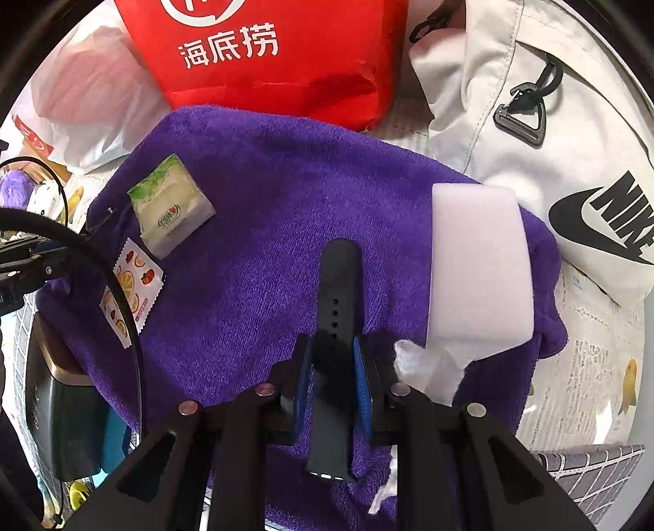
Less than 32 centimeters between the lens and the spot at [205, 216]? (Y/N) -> Y
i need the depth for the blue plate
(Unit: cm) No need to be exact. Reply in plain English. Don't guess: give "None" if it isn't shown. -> None
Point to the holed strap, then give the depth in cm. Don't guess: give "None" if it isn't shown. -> [339, 286], 13 centimeters
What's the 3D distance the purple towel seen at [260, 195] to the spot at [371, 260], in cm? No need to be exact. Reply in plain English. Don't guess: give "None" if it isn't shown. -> 9 centimeters
